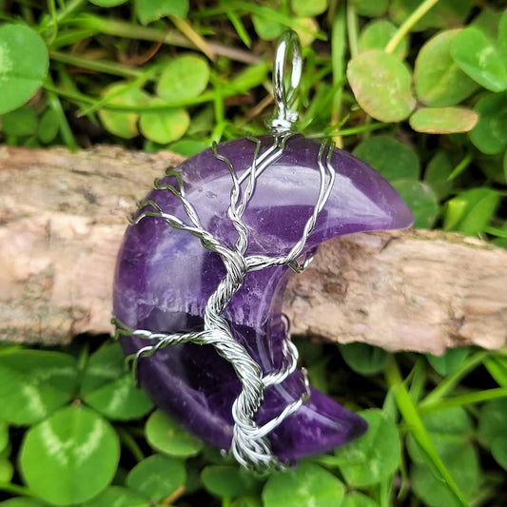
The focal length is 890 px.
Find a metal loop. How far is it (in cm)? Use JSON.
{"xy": [283, 86], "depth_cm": 11.6}
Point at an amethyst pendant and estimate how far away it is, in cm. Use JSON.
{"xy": [240, 285], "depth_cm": 10.8}
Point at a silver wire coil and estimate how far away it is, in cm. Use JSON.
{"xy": [240, 267], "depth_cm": 10.6}
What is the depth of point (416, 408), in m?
0.13
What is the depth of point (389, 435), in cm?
11.9
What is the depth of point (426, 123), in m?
0.12
